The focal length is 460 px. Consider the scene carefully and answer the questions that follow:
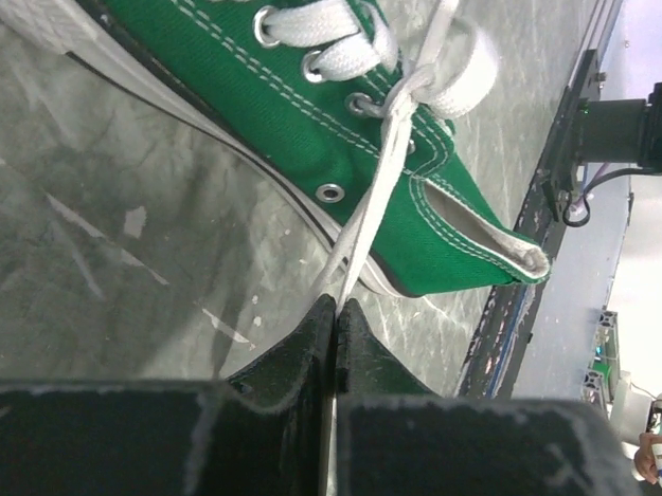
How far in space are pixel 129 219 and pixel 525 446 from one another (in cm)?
12.7

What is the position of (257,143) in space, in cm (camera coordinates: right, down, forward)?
(-2.1, -3.0, 13.4)

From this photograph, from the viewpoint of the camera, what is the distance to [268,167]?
153mm

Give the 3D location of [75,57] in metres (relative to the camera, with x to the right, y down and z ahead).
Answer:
(-0.063, -0.047, 0.116)

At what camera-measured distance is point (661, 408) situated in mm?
890

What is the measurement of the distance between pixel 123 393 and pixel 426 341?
0.857 ft

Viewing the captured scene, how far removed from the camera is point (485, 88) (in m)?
0.118

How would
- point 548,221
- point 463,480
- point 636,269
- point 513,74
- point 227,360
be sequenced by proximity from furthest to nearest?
1. point 636,269
2. point 548,221
3. point 513,74
4. point 227,360
5. point 463,480

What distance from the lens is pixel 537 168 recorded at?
1.329 feet

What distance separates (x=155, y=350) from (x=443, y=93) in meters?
0.113

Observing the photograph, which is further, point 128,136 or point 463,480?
point 128,136

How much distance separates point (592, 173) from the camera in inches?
18.80

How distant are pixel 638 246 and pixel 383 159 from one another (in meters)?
1.403

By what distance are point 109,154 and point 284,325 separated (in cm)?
9.1

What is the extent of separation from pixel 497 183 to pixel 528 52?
0.368ft

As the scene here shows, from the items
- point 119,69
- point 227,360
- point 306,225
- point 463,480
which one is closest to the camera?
point 463,480

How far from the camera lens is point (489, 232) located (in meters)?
0.172

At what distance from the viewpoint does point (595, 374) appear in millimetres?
746

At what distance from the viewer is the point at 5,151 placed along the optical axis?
0.360 ft

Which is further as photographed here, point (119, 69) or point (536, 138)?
point (536, 138)

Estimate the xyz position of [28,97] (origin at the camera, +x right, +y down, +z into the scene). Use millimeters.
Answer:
(-71, -35, 111)

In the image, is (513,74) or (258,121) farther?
(513,74)

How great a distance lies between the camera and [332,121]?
0.128m
